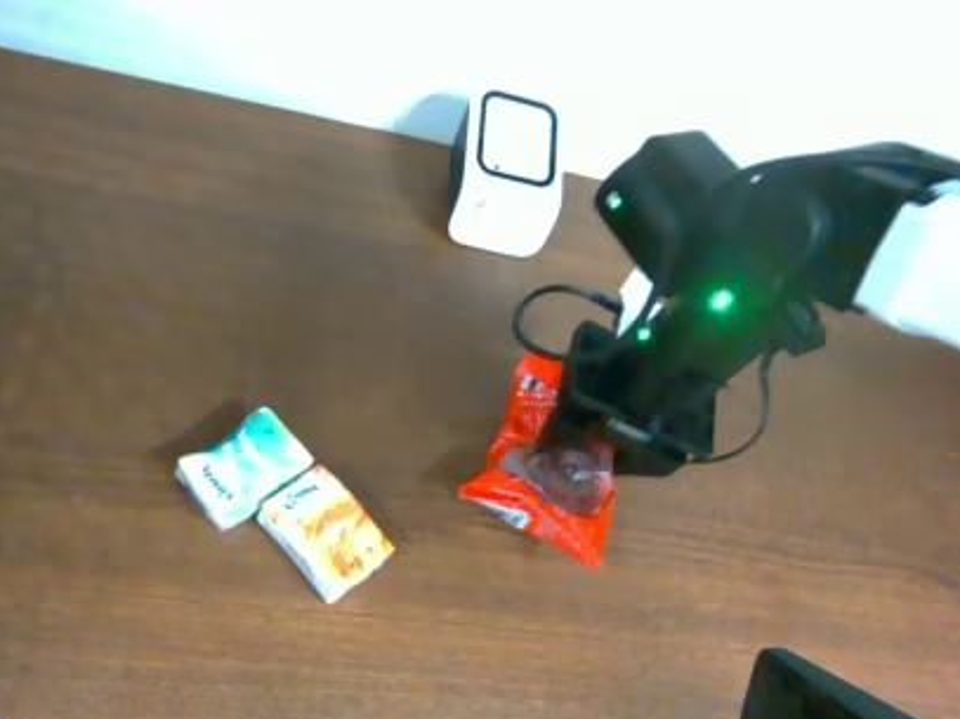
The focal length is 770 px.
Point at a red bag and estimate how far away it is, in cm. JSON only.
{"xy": [543, 486], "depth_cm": 51.1}
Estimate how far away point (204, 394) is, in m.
0.544
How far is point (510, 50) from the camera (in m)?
0.682
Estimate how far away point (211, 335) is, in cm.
57.0
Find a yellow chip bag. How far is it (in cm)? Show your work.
Pixel: (312, 517)
Edges: (287, 486), (364, 579)
Span in pixels = √((364 - 287)² + (579 - 486)²) = 121 px
Real span ≈ 7.6 cm
Depth = focal length · real span / span in pixels = 770 · 7.6 / 121 = 48.4 cm
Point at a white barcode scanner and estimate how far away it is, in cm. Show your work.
Pixel: (505, 175)
Edges: (504, 253), (509, 95)
Span in pixels = √((509 - 504)² + (253 - 95)²) = 158 px
Real span ≈ 13.6 cm
Depth = focal length · real span / span in pixels = 770 · 13.6 / 158 = 66.3 cm
